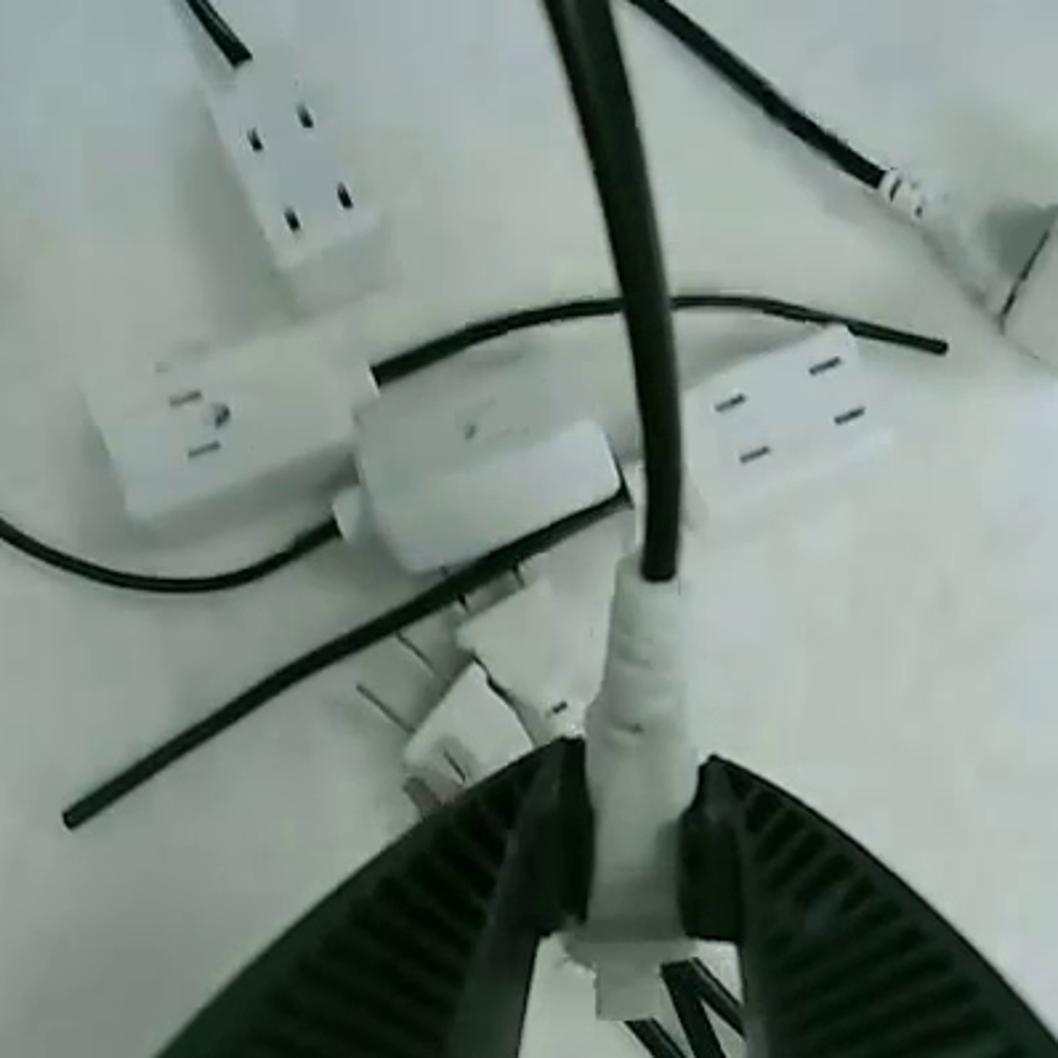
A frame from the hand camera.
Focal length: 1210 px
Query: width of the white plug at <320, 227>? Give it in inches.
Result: 0.9
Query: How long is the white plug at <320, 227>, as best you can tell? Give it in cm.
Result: 5.7
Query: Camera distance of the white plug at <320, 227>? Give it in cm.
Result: 26.8
